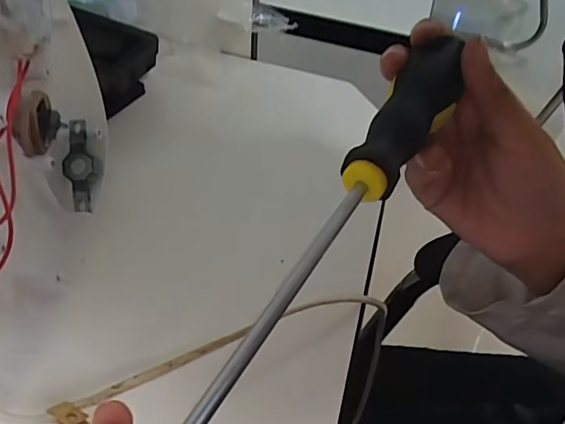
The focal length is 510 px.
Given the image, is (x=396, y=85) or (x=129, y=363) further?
(x=129, y=363)

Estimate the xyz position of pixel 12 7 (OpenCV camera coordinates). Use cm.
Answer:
(-11.9, -9.0, 22.7)

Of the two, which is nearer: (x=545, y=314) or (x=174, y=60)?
(x=545, y=314)

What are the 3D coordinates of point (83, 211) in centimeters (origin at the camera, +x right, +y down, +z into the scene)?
(-12.2, 0.0, 31.4)

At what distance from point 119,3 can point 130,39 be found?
3.3 cm

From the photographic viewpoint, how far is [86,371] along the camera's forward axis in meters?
0.258

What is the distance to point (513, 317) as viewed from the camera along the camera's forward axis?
0.299 metres

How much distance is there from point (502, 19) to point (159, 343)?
106.46 inches

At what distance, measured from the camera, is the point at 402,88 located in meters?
0.216

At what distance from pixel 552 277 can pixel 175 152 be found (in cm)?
28.4

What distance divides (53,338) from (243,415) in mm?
107

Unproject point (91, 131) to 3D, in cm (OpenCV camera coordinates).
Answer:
(-12.1, -5.1, 32.3)

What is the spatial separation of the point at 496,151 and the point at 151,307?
0.199 metres

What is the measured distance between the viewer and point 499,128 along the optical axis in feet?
0.751

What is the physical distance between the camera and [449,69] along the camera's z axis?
0.223 m

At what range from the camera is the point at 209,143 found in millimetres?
408

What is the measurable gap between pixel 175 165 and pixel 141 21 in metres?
0.128

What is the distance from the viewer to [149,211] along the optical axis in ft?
1.418

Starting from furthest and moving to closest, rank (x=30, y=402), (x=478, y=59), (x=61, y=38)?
(x=61, y=38) > (x=30, y=402) > (x=478, y=59)

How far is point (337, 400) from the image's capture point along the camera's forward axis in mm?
259

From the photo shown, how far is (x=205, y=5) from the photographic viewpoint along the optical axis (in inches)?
15.80

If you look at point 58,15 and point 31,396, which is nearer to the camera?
point 31,396

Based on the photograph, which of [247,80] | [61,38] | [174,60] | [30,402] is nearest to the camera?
[30,402]
